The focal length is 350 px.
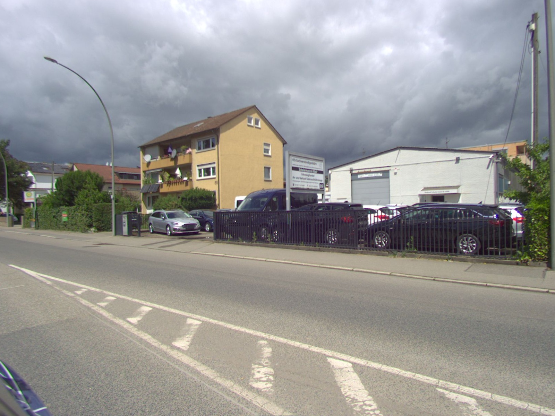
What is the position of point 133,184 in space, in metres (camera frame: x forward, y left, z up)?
(67.32, 27.62, 4.41)

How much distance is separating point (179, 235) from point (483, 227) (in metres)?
16.8

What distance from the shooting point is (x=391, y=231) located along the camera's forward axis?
37.8 feet

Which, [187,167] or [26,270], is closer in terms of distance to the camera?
[26,270]

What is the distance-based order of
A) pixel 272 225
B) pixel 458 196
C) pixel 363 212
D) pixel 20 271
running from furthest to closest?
1. pixel 458 196
2. pixel 272 225
3. pixel 363 212
4. pixel 20 271

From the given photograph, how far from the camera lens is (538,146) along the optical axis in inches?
343

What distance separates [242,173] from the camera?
118ft

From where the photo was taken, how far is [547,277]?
7099mm

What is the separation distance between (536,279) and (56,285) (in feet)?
32.3

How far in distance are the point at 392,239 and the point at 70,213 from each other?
25084mm

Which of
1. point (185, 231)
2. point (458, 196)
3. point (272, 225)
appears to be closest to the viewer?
point (272, 225)

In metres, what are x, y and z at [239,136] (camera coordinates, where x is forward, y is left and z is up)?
(35.77, 3.90, 7.14)

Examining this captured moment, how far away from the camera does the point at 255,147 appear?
3742cm

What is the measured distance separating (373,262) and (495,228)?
3.49 m

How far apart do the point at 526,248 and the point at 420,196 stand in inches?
759

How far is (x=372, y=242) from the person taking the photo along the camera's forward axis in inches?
460

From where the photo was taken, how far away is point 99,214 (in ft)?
83.3

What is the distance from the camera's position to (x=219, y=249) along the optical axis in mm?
13638

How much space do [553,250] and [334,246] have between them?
5903mm

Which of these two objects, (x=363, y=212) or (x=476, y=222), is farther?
(x=363, y=212)

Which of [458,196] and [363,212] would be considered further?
[458,196]

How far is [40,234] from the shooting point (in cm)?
2719

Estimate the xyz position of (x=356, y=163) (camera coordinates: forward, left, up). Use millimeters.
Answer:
(33874, -7824, 4254)
